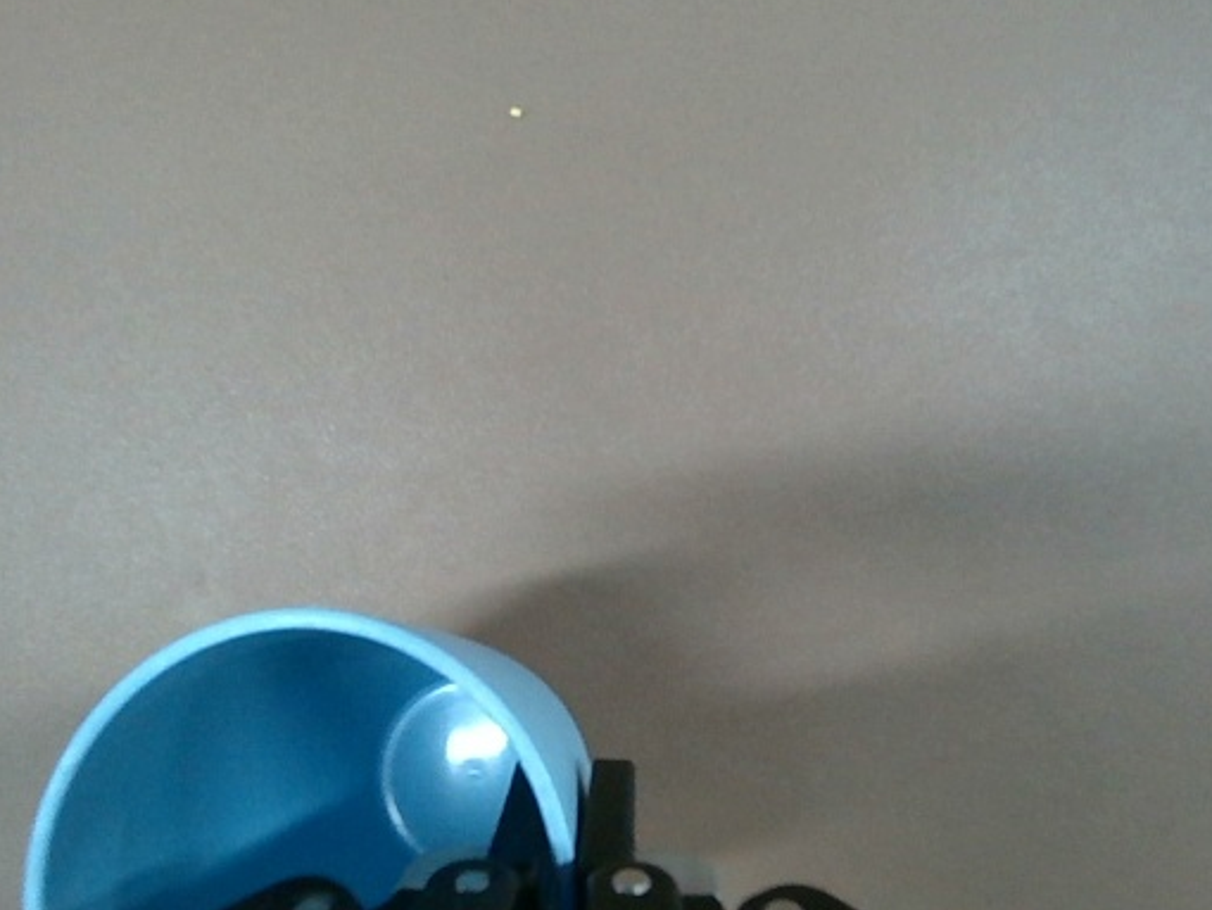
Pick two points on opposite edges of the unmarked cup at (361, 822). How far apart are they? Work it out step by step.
True size ≈ 7.5 cm
Endpoints: (48, 786), (574, 847)
Size in pixels = √((574 - 48)² + (847 - 786)²) = 530 px
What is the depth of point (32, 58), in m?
0.223
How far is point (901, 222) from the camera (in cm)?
23.4
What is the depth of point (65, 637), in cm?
22.4
